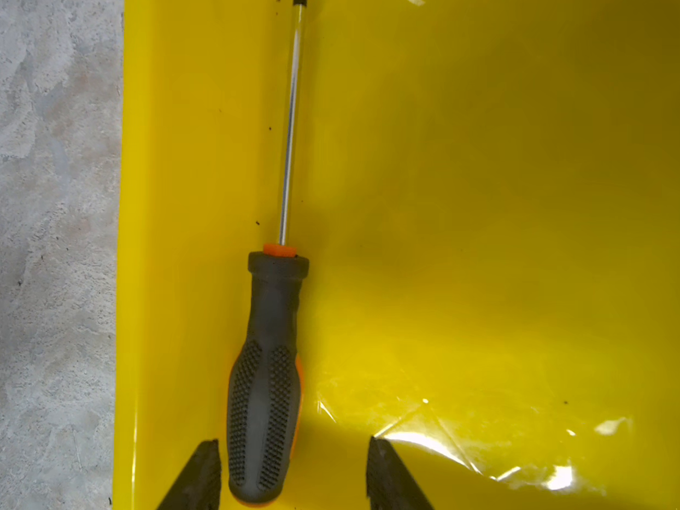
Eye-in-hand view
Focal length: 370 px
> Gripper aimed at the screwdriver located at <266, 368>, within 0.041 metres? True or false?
true
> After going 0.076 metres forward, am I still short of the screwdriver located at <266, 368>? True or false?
false
